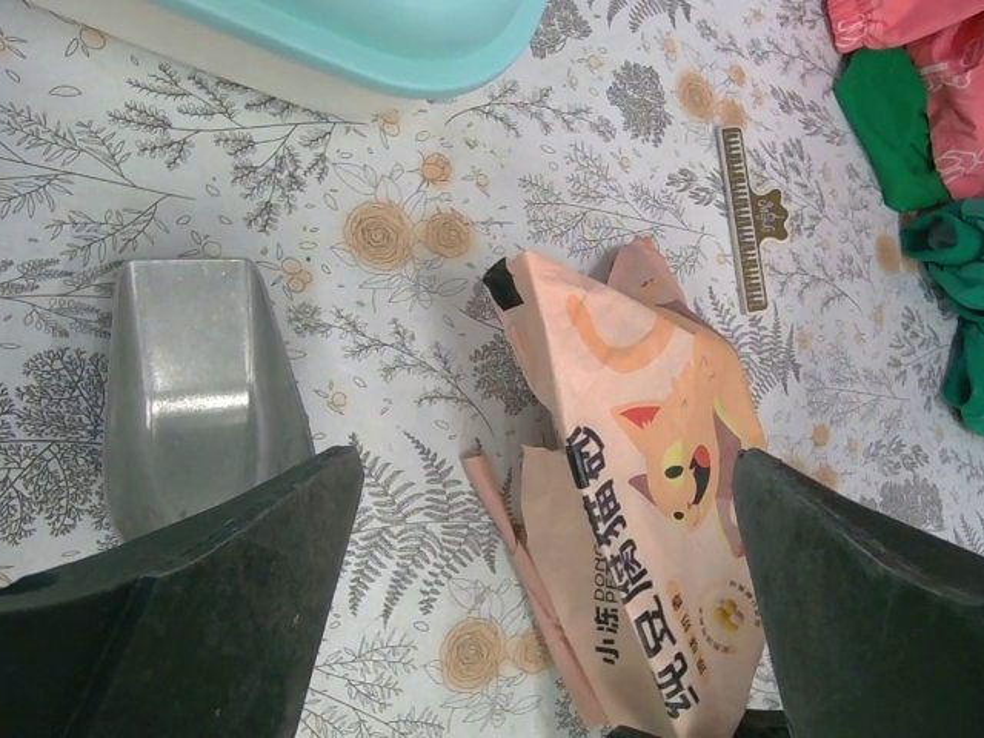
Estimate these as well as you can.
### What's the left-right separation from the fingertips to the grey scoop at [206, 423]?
left 6.3 in

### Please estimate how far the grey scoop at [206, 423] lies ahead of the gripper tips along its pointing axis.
about 3.9 in

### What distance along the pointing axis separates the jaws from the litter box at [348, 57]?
about 7.4 in

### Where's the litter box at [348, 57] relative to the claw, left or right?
left

